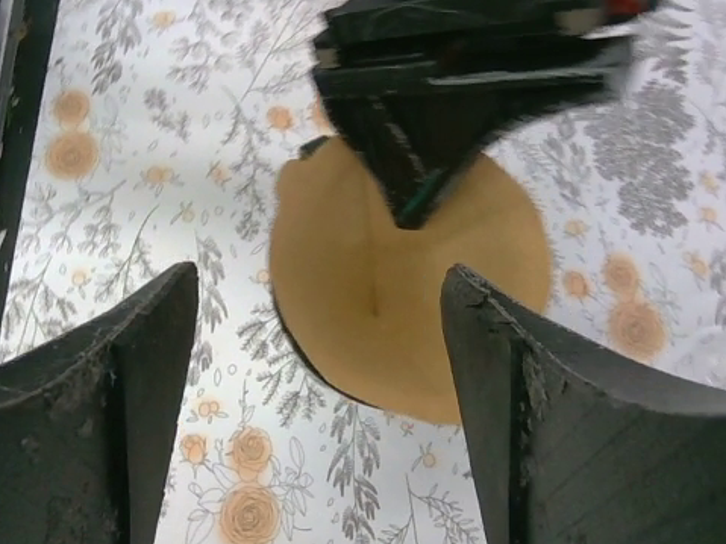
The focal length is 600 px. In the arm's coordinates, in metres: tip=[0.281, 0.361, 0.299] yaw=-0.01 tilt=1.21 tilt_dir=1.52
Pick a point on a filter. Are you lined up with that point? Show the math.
Filter: at (406, 282)
Spot straight below the gripper: (298, 314)
Error right in the picture ≈ 0.053 m
Error up in the picture ≈ 0.023 m
Picture right, in the arm's axes = (cos(yaw), sin(yaw)) = (cos(-0.01), sin(-0.01)) = (1.000, -0.010)
Picture up, in the arm's axes = (-sin(yaw), cos(yaw)) = (0.010, 1.000)
Move = error right × picture right + error up × picture up = 0.053 × (1.000, -0.010) + 0.023 × (0.010, 1.000) = (0.053, 0.022) m
Target = tip + move = (0.281, 0.361) + (0.053, 0.022) = (0.334, 0.383) m
Length of the move = √(0.053² + 0.022²) = 0.057 m
Lined up (within 0.02 m)? 0.057 ≥ 0.02, so no
